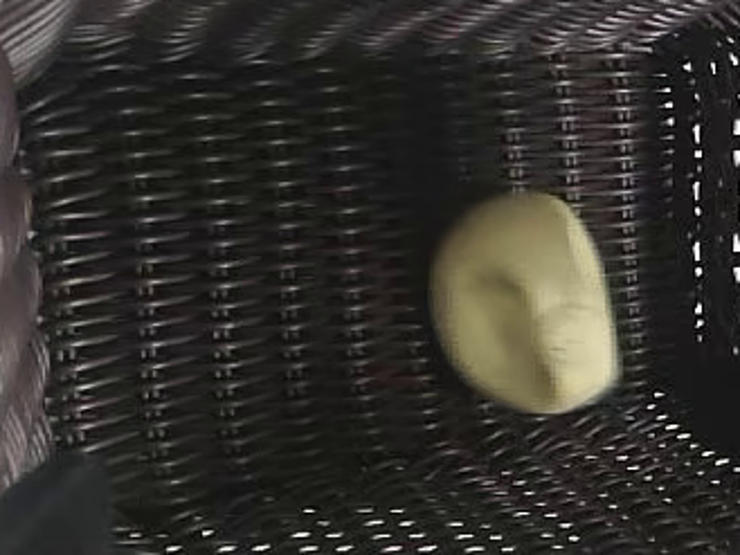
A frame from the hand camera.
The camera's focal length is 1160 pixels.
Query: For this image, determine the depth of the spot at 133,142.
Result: around 28.7 centimetres
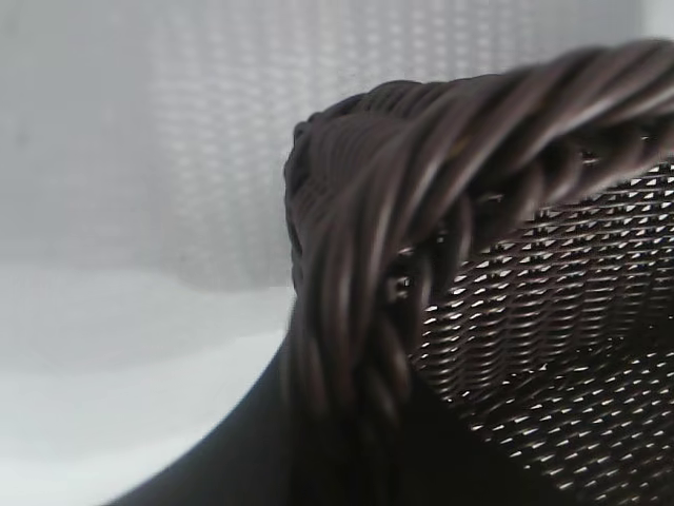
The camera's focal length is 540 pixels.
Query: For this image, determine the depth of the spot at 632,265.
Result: around 21.6 centimetres
